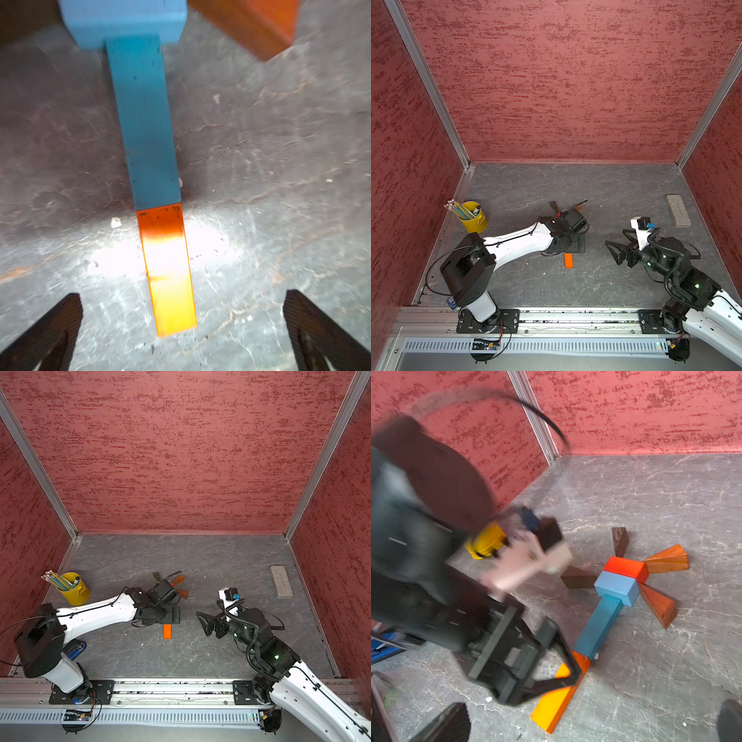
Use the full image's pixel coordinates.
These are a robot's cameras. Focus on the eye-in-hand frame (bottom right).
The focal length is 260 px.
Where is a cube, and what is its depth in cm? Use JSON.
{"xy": [622, 579], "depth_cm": 37.5}
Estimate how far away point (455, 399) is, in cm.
64.7
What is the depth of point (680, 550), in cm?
37.1
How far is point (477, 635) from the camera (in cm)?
20.9
